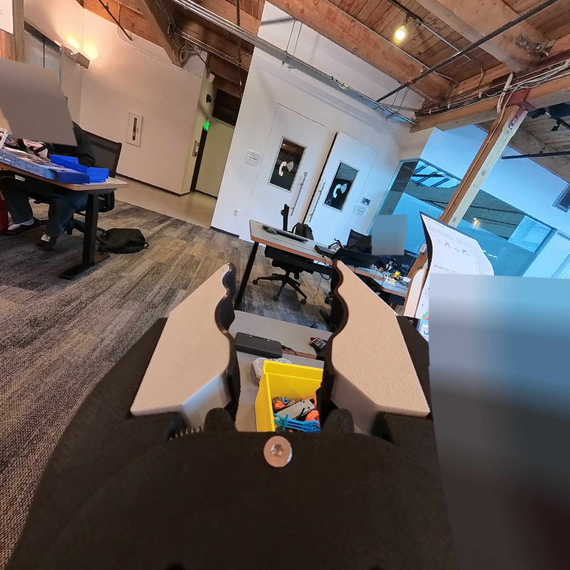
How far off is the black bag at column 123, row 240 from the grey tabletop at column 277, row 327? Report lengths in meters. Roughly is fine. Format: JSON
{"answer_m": 2.4}
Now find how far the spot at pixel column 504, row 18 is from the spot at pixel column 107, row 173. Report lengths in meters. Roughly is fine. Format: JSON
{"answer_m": 4.0}
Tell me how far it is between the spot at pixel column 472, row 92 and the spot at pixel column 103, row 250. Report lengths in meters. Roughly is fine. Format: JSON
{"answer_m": 5.0}
